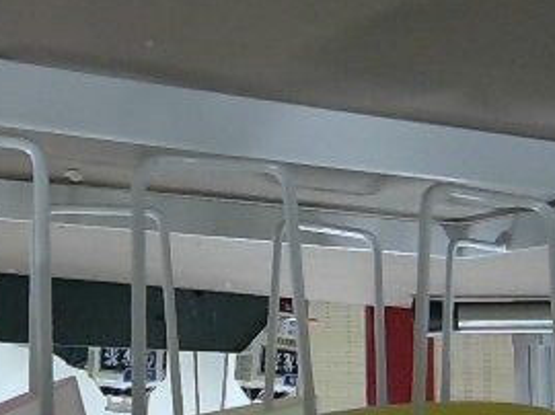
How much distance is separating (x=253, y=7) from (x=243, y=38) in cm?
1.6

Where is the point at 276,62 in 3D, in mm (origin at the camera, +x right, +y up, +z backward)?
(0, 30, -196)

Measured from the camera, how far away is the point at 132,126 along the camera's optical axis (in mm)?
205

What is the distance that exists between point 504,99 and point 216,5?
8.4cm

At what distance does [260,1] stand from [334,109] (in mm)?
70

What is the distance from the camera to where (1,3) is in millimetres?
164

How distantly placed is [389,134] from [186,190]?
116mm

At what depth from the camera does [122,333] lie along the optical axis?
27.37 inches

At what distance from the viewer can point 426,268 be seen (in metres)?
0.266

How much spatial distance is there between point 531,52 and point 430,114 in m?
0.046

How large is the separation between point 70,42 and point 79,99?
18 mm

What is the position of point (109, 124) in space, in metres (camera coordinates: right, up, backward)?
(-0.036, 0.018, -0.202)

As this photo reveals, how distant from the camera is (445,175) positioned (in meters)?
0.241

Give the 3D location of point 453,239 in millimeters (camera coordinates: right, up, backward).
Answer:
(71, -13, -400)

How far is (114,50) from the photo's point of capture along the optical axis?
0.189m

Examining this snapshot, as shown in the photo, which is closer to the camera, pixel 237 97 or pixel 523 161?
pixel 237 97

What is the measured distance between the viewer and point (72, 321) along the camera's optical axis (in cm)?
67.2

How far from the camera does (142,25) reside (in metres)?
0.176

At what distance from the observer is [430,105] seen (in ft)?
0.748
